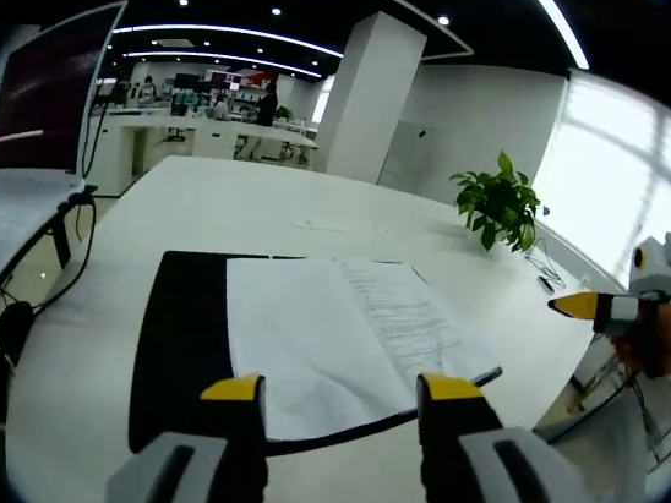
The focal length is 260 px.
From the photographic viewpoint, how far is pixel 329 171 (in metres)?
2.909

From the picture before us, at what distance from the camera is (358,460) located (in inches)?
7.04

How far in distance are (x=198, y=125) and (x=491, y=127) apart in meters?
3.118

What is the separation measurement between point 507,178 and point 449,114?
283.9cm

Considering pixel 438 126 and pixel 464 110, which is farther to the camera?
pixel 438 126

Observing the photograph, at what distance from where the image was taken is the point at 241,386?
0.269 feet

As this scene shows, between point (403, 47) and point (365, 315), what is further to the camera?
point (403, 47)

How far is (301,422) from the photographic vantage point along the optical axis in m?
0.200

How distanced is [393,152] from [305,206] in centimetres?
339.1

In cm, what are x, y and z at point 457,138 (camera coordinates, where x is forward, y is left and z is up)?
(282.1, -155.3, 146.2)

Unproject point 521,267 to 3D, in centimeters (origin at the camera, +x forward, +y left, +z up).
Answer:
(88.4, -78.4, -6.2)

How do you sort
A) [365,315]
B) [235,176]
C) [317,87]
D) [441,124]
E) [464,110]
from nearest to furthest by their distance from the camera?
[365,315], [235,176], [464,110], [441,124], [317,87]

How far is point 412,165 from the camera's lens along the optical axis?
11.020 feet

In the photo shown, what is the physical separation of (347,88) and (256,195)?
252.6 centimetres

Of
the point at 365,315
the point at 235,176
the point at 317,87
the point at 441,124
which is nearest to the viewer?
the point at 365,315

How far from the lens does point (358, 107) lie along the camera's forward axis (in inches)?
101.59

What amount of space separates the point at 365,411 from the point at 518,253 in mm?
1269

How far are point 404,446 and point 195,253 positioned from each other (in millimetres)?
400

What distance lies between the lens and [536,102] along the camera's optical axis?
1.771 metres

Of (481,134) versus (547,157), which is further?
(481,134)

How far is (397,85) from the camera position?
255.4cm

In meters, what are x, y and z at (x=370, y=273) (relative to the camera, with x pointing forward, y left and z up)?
(0.465, -0.063, -0.040)

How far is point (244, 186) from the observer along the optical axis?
0.729m
